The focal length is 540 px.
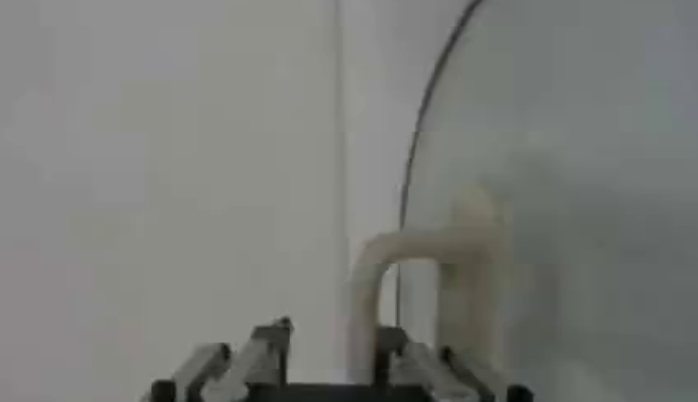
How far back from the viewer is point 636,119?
0.553 ft

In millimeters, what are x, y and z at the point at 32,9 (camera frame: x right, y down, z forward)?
(-252, -153, 408)

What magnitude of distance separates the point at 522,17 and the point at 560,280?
102 millimetres

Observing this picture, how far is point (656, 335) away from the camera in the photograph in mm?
169

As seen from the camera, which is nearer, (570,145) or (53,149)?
(570,145)

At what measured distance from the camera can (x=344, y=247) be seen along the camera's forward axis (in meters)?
0.510

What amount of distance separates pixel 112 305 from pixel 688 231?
0.440 metres

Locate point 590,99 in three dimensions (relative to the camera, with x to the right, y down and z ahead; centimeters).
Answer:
(7.9, -3.3, 18.7)

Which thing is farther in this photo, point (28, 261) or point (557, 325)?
point (28, 261)

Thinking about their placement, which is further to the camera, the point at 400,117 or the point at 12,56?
the point at 12,56

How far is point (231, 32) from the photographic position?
1.478 feet

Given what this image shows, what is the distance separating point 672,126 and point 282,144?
355 millimetres

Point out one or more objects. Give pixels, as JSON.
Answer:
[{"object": "glass", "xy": [632, 144]}]

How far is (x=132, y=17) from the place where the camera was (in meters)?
0.428

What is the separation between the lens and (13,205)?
0.429 meters

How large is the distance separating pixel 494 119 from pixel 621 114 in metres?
0.073

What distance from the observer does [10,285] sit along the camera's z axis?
43.9 centimetres

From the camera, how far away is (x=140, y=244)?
0.461 m
